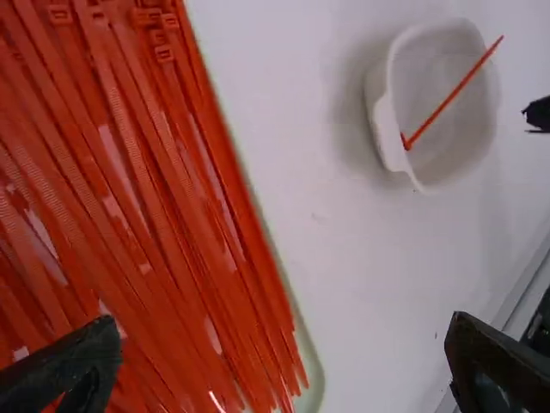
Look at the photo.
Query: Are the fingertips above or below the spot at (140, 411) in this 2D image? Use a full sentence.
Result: In the 2D image, the fingertips are above the spot at (140, 411).
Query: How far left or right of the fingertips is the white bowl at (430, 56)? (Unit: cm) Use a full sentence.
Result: Taken left-right from the claw, the white bowl at (430, 56) is located 16.2 cm to the right.
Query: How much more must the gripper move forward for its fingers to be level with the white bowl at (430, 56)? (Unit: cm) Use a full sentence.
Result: The approach depth from the fingertips to the white bowl at (430, 56) is about 33.0 cm.
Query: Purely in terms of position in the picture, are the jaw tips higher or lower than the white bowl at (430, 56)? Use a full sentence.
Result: In the picture, the jaw tips appear lower than the white bowl at (430, 56).
